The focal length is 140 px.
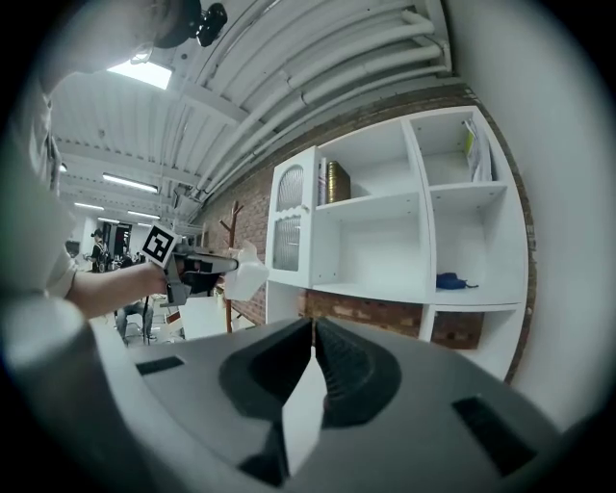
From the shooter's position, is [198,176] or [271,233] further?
[198,176]

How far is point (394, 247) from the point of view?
1.964 feet

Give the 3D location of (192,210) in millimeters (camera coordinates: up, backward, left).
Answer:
(980, -3297, 3255)

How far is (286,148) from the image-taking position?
1315mm

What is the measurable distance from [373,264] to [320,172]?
19.29 inches

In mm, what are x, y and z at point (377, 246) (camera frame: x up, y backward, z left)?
(-5, -642, -309)

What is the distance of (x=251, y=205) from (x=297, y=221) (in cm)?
116.3

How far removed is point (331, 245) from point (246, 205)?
1365mm

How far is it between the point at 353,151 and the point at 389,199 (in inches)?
13.74

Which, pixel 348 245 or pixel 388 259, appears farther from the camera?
pixel 348 245

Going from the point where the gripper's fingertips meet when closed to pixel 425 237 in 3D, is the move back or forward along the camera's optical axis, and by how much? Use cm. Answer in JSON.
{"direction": "forward", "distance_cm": 23.5}

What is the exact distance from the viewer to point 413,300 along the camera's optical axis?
0.337 metres

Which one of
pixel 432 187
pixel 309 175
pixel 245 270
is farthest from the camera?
pixel 309 175

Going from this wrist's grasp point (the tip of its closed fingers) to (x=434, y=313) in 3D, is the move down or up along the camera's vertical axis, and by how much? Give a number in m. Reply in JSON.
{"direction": "down", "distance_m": 0.130}

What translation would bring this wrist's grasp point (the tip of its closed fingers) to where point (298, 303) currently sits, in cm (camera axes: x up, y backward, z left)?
(-35.4, -87.3, 8.1)

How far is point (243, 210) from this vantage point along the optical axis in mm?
1649

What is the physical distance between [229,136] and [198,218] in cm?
291.0

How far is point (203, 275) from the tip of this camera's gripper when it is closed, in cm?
27.0

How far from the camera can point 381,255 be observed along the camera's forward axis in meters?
0.628

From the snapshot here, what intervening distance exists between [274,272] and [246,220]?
1.138 metres

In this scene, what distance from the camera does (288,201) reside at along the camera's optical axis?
685 millimetres

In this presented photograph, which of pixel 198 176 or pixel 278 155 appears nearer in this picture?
pixel 278 155

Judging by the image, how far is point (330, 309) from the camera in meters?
0.828

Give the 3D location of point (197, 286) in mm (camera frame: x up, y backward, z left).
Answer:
(-87, -259, 243)

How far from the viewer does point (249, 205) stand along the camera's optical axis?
5.178 ft

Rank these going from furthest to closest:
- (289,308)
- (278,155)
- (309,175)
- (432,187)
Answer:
(278,155), (289,308), (309,175), (432,187)

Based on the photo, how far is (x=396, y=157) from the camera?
59.7 centimetres
